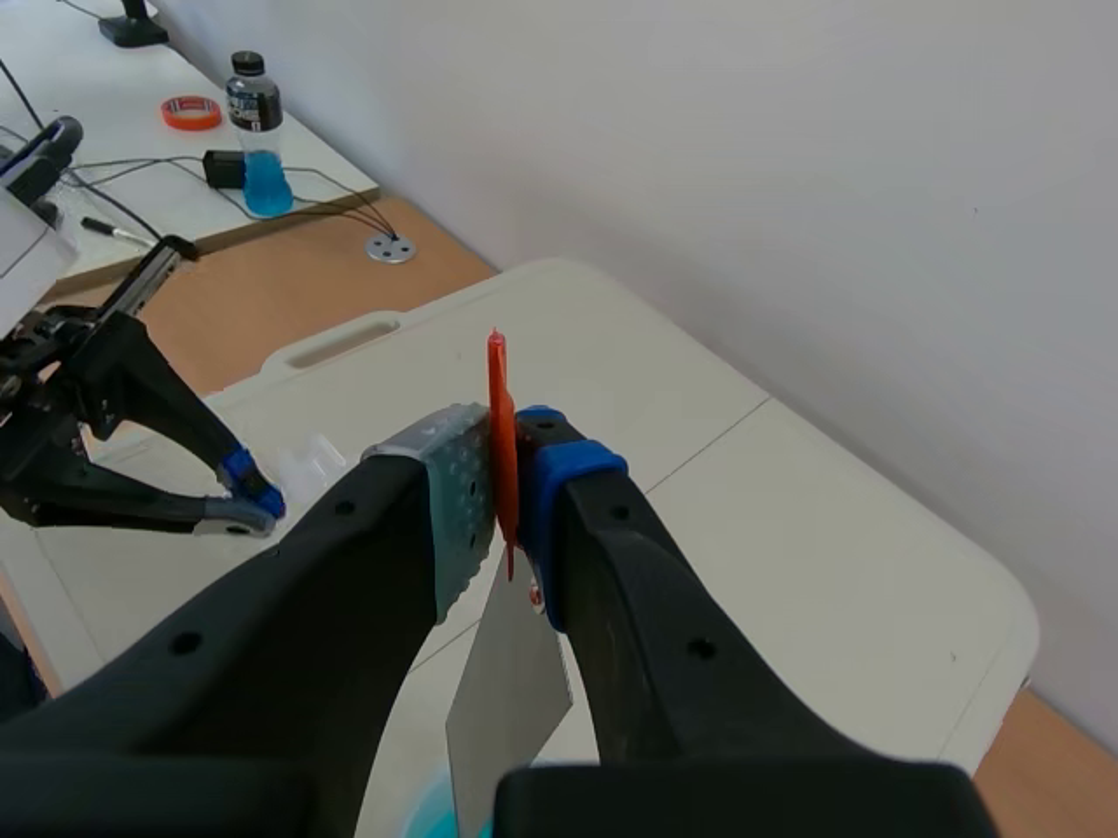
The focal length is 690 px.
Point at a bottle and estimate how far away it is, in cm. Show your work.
Location: (254, 95)
Opposite edges: (244, 50), (274, 215)
Size in the image = sqrt((274 - 244)^2 + (215 - 50)^2) = 168 px
Physical size: about 23.0 cm
Depth = focal length * physical size / size in the image = 690 * 23.0 / 168 = 94.5 cm
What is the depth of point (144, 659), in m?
0.06
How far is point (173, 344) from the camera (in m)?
0.84
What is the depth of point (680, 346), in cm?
65.5
